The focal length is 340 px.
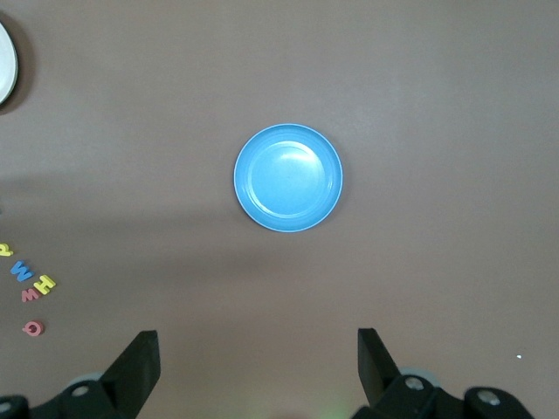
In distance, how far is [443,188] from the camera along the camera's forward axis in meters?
0.630

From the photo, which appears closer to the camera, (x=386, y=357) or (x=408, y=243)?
(x=386, y=357)

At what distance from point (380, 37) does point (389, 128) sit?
160 millimetres

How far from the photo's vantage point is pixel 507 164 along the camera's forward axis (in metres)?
0.619

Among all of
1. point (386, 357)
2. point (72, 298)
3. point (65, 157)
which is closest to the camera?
point (386, 357)

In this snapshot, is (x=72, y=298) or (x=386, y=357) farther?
(x=72, y=298)

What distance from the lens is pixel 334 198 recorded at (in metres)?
0.619

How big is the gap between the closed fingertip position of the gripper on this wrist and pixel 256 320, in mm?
545

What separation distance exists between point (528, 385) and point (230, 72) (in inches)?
33.72

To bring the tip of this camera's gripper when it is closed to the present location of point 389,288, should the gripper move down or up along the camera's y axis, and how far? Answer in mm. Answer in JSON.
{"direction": "down", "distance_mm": 93}

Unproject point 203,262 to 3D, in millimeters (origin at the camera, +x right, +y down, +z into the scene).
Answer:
(-154, 102, 668)

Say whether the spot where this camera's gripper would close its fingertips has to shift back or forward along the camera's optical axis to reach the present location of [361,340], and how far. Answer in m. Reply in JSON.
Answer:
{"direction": "back", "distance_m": 0.021}

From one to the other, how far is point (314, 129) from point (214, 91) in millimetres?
198

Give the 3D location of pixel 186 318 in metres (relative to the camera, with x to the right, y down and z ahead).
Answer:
(-0.193, 0.219, 0.688)

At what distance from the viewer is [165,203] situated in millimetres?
654

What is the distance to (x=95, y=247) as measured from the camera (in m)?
0.672

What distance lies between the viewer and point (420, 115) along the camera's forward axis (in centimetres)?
61.3

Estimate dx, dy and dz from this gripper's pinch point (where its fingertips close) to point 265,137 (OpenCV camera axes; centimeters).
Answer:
(-1.7, -19.3, 45.1)

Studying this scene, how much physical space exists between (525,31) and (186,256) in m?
0.738

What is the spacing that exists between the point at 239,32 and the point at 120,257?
1.598ft

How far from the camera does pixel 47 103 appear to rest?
634mm

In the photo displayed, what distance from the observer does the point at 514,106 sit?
0.604 metres

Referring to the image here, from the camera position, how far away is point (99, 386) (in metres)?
0.104

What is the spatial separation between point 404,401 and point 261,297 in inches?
23.43

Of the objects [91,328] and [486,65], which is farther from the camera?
[91,328]

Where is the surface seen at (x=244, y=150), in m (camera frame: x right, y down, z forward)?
(-0.065, -0.109, 0.612)

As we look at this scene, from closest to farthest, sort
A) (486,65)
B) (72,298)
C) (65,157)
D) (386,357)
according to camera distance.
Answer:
(386,357), (486,65), (65,157), (72,298)
